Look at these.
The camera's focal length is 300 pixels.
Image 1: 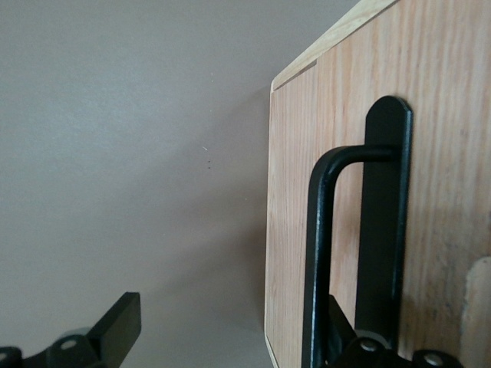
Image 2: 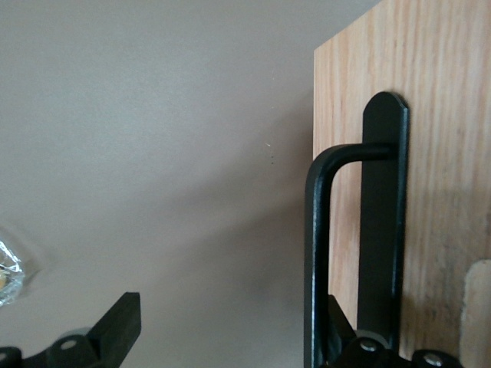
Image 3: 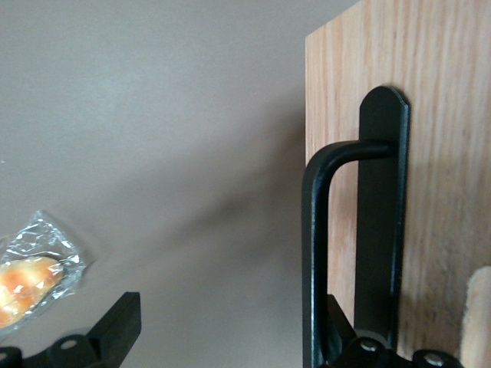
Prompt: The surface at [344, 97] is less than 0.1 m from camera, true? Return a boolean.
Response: false

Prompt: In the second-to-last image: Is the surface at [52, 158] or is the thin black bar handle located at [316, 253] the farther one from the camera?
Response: the surface at [52, 158]

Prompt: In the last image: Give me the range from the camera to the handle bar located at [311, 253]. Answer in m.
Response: 0.121 m

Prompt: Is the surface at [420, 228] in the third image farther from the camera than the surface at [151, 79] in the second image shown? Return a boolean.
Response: false

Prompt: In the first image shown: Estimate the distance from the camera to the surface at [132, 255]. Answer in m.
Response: 0.356 m

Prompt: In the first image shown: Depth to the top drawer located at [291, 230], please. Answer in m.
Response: 0.275 m

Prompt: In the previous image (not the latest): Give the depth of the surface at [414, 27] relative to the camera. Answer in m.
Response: 0.118 m

